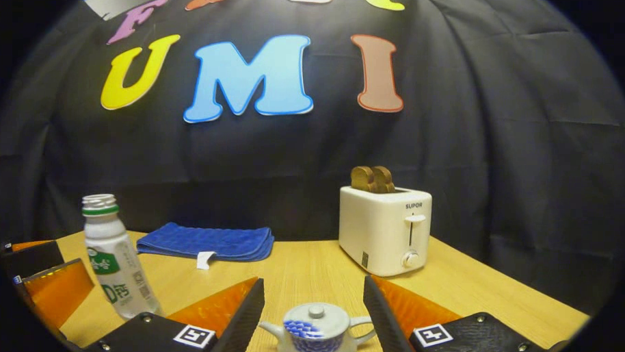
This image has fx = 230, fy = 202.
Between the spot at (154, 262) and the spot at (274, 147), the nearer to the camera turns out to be the spot at (154, 262).
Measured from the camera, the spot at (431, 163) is 23.3 inches away.
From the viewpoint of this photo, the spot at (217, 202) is 21.8 inches away.
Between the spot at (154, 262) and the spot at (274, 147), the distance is 17.4 inches.
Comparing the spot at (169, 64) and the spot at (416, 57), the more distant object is the spot at (416, 57).
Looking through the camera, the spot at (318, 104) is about 22.5 inches away.
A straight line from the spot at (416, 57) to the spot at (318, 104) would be 17.5 inches long.
